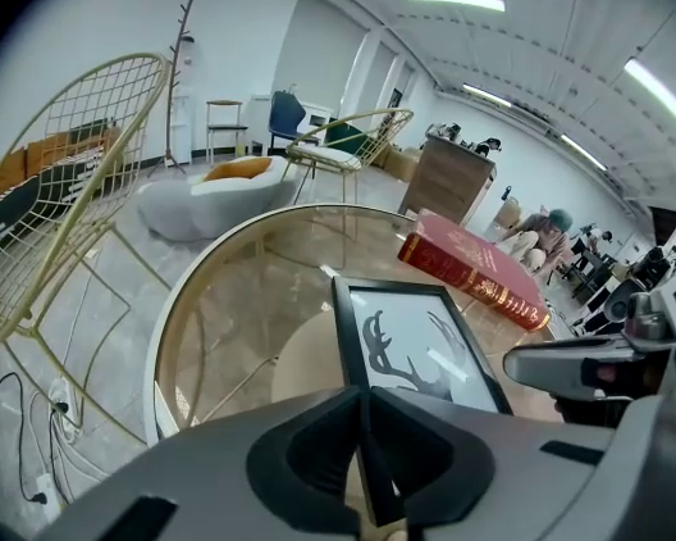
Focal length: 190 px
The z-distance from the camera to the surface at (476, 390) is 10.9 centimetres.
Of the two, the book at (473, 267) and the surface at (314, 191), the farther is the surface at (314, 191).
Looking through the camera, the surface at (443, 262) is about 24.0 centimetres away.
